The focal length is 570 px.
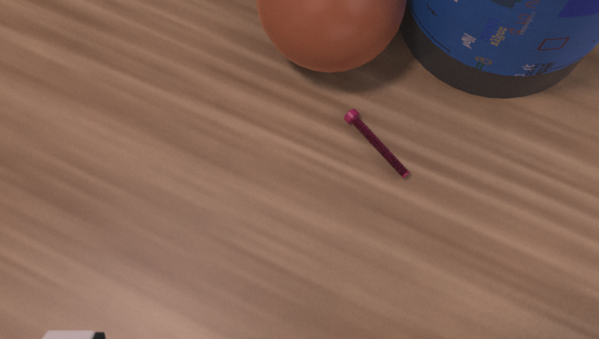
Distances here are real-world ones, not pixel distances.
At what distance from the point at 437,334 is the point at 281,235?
0.166 feet

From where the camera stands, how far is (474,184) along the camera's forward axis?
0.166 meters

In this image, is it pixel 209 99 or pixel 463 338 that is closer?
pixel 463 338

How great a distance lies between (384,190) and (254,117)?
4.5cm

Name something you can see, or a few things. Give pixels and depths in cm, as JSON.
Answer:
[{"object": "ball", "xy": [331, 28], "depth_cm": 14.5}, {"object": "bolt", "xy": [375, 141], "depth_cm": 16.7}]

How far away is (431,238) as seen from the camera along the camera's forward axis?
16.2 centimetres

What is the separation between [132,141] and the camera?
0.173 metres

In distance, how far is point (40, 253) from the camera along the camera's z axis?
163mm

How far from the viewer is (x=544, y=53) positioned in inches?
5.83

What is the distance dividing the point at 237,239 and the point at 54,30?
0.093 m

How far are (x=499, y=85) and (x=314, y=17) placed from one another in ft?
0.201

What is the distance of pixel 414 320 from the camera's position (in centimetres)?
15.5

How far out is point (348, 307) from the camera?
156 mm

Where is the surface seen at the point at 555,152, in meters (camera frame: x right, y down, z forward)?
(0.076, -0.005, 0.169)

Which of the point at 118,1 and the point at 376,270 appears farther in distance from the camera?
the point at 118,1

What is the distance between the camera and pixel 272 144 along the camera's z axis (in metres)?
0.172

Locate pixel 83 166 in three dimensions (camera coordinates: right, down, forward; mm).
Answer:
(-65, -1, 171)
